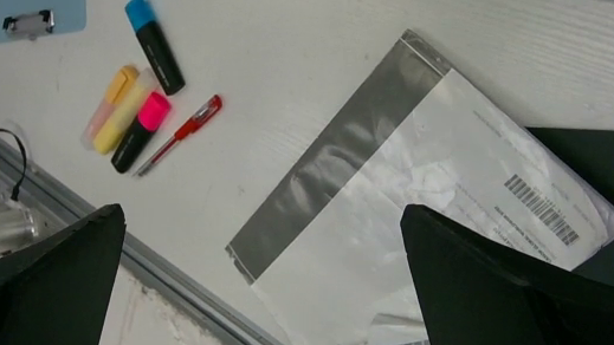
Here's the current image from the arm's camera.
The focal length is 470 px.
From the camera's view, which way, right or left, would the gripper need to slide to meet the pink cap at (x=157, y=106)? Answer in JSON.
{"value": "left"}
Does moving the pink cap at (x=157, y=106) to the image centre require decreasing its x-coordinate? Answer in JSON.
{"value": "no"}
